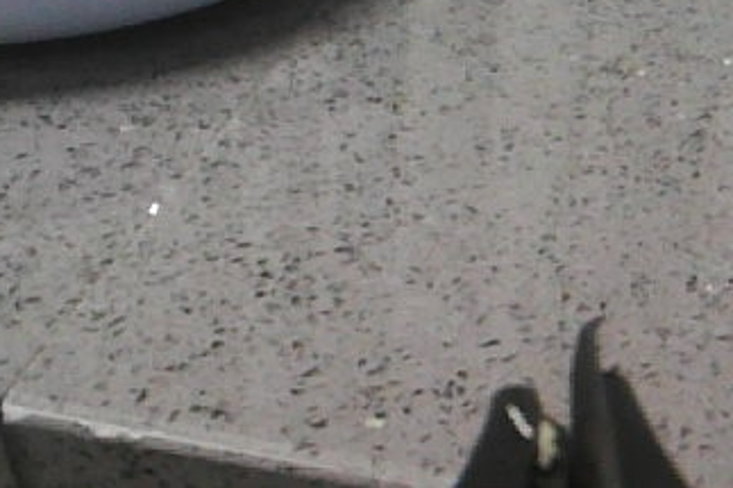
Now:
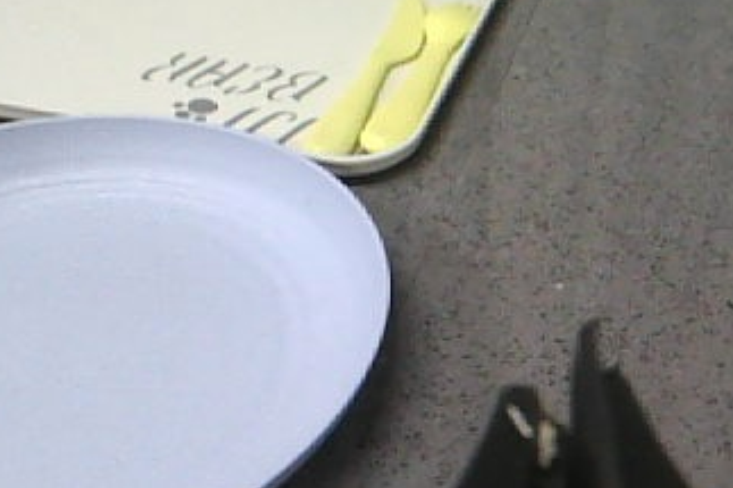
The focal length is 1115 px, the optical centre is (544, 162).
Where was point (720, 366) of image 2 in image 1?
out of view
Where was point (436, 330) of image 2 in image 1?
out of view
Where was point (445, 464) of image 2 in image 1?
[458, 0]
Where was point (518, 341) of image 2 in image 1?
out of view
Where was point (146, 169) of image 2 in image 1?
out of view
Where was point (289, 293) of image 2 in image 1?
out of view
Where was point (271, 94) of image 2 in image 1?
out of view
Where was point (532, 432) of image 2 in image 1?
on the gripper
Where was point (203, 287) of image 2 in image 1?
out of view
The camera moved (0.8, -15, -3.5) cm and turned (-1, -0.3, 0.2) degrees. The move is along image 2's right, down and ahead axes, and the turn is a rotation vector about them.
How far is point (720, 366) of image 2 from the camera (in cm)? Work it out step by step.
Same point in image 1: out of view, so can't triangulate
Depth by eye ≈ 40.6 cm
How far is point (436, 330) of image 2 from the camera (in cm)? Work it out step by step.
Same point in image 1: out of view, so can't triangulate
Depth by eye ≈ 41.2 cm
